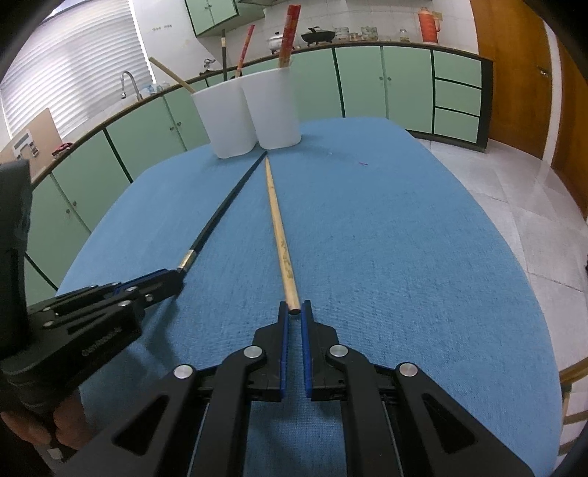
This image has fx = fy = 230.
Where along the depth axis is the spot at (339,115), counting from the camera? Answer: About 1.601 m.
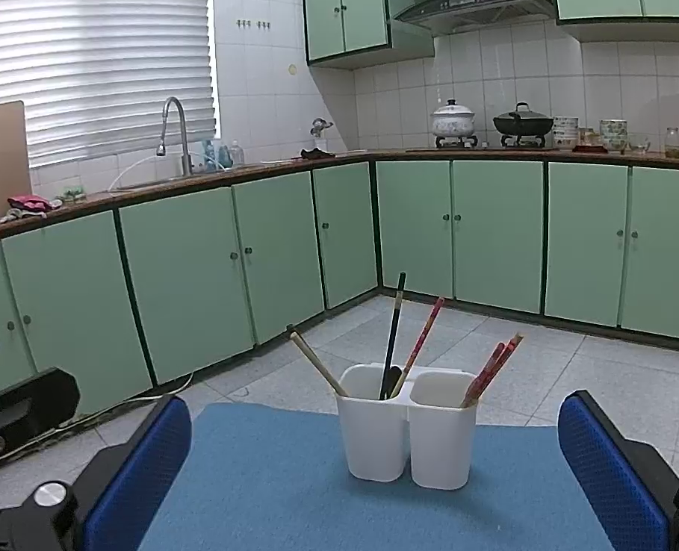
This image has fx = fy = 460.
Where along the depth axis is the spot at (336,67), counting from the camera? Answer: About 2.741 m.
